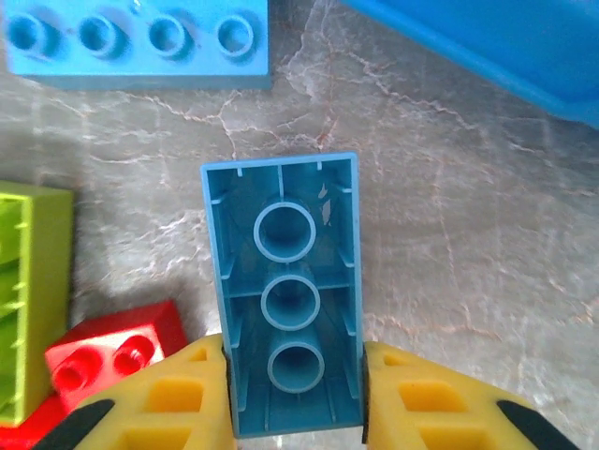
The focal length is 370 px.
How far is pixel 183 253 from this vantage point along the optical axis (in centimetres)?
11.7

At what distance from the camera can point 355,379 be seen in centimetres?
8.3

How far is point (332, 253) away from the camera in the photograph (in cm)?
9.5

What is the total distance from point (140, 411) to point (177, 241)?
63 mm

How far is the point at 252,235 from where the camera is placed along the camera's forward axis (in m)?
0.093

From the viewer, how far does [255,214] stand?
9.2 centimetres

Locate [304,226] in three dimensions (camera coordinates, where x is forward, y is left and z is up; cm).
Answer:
(9.0, 0.0, -0.1)

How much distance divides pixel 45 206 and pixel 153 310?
42mm

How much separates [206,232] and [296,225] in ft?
0.128

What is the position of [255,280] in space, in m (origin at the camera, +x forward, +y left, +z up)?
(0.089, 0.012, -0.014)

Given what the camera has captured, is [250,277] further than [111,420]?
Yes

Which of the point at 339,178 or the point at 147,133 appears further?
the point at 147,133

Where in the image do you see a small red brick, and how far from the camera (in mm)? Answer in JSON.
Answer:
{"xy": [123, 360], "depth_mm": 102}

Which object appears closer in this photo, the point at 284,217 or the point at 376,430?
the point at 376,430

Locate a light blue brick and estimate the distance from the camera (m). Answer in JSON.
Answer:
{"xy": [291, 300], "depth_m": 0.092}

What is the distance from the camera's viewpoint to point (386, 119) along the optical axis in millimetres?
113

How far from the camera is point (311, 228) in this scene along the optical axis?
0.271ft

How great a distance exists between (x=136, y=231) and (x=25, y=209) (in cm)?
3.0

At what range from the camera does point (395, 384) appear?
6.8 centimetres
